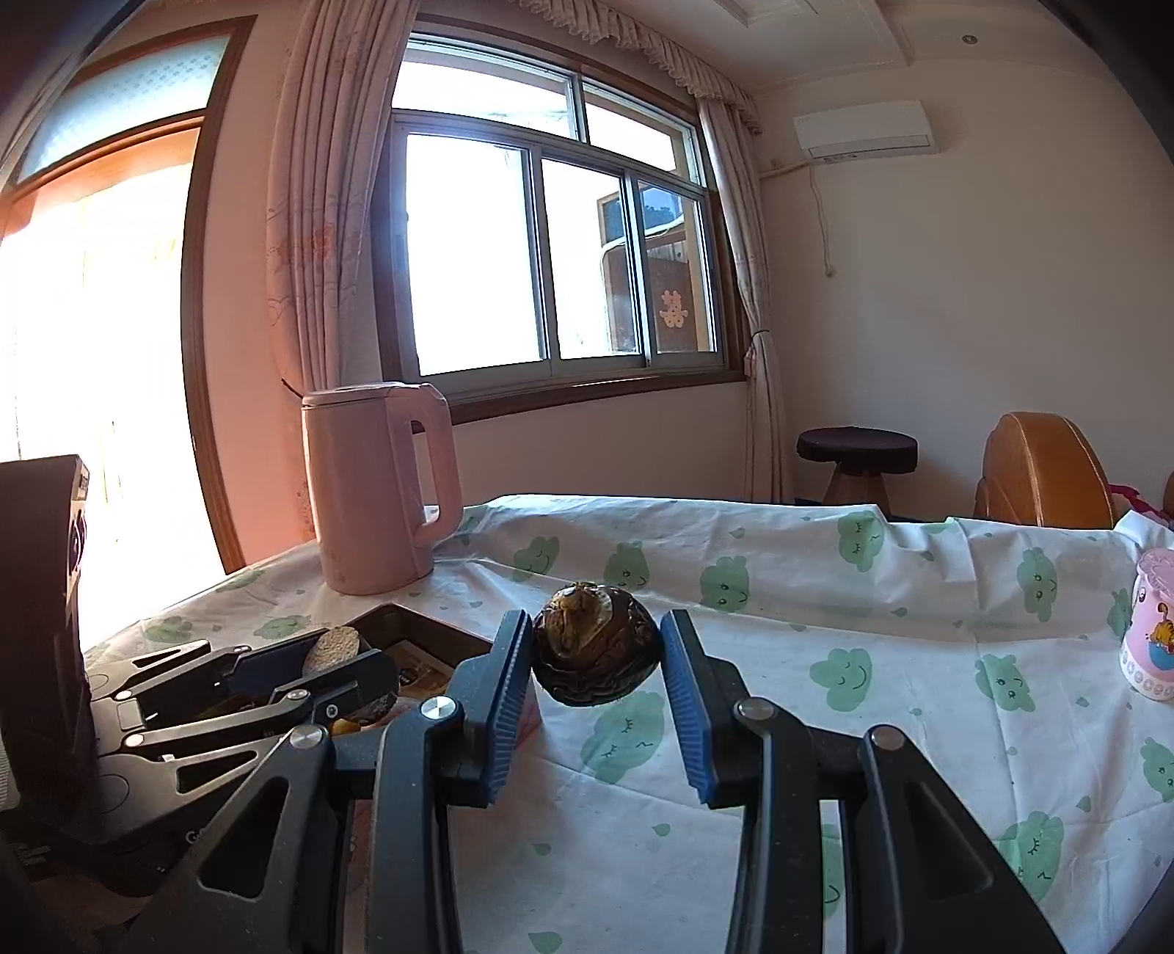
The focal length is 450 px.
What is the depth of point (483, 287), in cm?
133.8
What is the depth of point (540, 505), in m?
0.494
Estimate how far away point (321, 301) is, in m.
0.833
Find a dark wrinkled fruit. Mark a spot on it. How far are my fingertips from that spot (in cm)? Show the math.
Where the fingertips would meet: at (595, 629), depth ≈ 12.9 cm
Dark wrinkled fruit: at (596, 643), depth ≈ 11.1 cm
Ahead = object depth - fingertip depth = 11.1 - 12.9 = -1.8 cm
Right of the fingertips ≈ 0.0 cm
Down from the fingertips ≈ -0.1 cm
Distance = √(ahead² + right² + down²) = √((-1.8)² + 0.0² + (-0.1)²) = 1.8 cm
